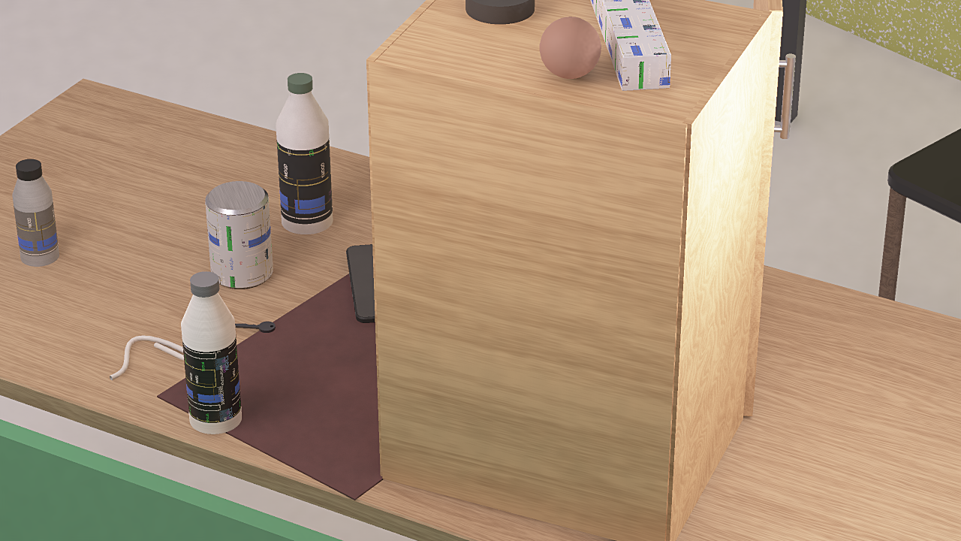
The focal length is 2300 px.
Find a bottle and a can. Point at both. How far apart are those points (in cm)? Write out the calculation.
Bottle: at (210, 358), depth ≈ 242.9 cm
Can: at (239, 234), depth ≈ 268.0 cm
Offset across the image ≈ 13.5 cm
Depth offset = 268.0 − 242.9 = 25.1 cm
Straight-line distance = √(offset across the image² + depth offset²) = √(13.5² + 25.1²) = 28.5 cm
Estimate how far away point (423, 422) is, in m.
2.352
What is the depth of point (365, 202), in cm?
289.2
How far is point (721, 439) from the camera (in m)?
2.426
